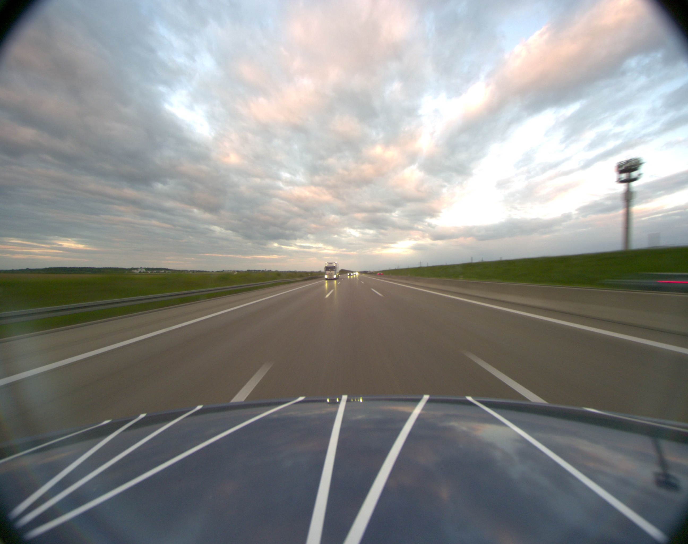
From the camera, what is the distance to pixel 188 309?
12.1 meters

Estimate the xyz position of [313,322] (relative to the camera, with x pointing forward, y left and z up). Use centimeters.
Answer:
(814, 107, -161)

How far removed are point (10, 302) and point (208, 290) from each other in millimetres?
9501

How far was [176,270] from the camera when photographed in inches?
692

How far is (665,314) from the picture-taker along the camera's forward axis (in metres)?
5.34

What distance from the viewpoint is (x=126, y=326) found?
8284 mm

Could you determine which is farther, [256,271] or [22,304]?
[256,271]

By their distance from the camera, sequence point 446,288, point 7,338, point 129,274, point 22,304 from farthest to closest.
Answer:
1. point 446,288
2. point 129,274
3. point 22,304
4. point 7,338

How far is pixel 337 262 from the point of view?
184ft

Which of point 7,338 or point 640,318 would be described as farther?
point 7,338

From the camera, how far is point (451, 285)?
1646 cm

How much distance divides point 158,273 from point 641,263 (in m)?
45.4

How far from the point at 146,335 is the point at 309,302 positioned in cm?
741

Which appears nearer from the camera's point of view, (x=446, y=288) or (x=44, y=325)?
(x=44, y=325)

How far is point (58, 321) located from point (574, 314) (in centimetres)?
1596

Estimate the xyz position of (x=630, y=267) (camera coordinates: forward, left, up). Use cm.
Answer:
(2614, -3083, 76)

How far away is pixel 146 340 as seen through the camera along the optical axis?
6.50 m

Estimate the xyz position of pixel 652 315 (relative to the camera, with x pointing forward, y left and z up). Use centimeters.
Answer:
(557, -708, -94)

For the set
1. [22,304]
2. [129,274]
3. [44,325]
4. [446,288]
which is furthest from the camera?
[446,288]

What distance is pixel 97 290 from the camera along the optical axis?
11577 mm

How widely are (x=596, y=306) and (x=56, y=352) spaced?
13908 mm

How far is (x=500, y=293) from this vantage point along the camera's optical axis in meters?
11.2

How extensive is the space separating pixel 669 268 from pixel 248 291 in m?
39.2
